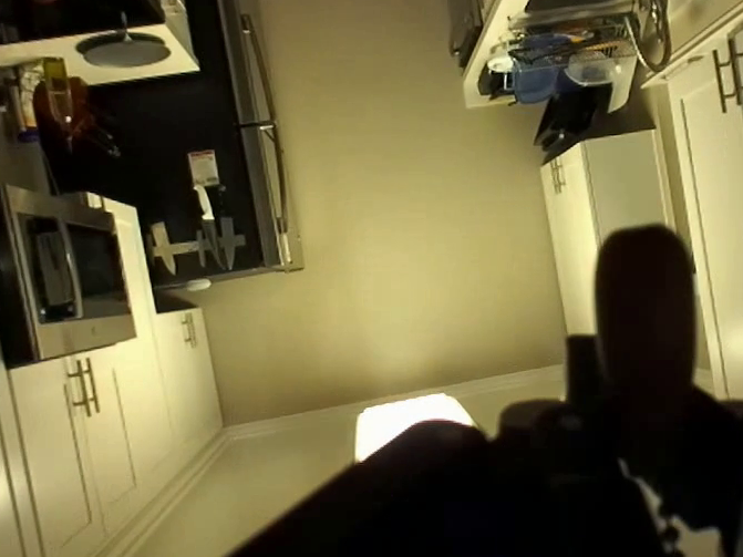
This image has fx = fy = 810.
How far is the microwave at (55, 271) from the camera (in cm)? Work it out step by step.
Real size ≈ 40.3 cm
Endpoints: (41, 193), (70, 353)
Apparent size = sqrt((70 - 41)^2 + (353 - 193)^2) = 163 px
Distance = focal length * real size / apparent size = 810 * 40.3 / 163 = 200.3 cm
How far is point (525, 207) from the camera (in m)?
4.176
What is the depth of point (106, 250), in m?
2.456
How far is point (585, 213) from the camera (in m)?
3.792
